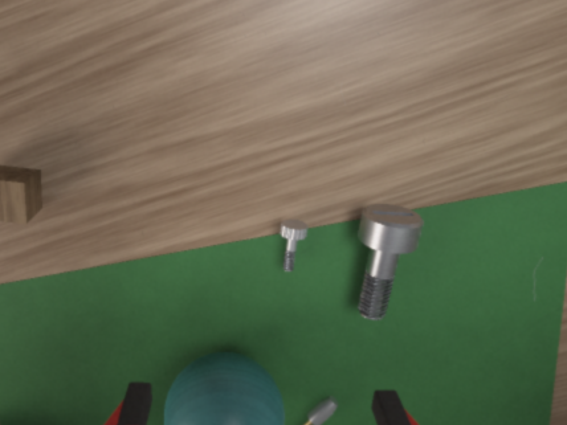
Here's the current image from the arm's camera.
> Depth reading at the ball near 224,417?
~22.8 centimetres.
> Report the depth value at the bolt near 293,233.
~24.3 centimetres.
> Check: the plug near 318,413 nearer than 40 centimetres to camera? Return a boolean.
True
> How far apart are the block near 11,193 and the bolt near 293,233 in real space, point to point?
~14.2 centimetres.
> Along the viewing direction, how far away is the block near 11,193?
~20.9 centimetres.
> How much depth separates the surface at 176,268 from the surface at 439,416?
~6.7 centimetres.
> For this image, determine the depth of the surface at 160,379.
~28.8 centimetres.
